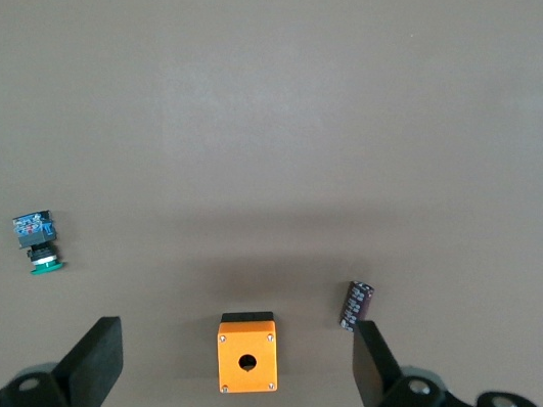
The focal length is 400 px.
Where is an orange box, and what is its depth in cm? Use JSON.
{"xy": [245, 352], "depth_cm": 48.8}
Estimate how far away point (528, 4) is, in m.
0.515
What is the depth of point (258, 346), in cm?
48.7
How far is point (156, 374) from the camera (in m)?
0.552
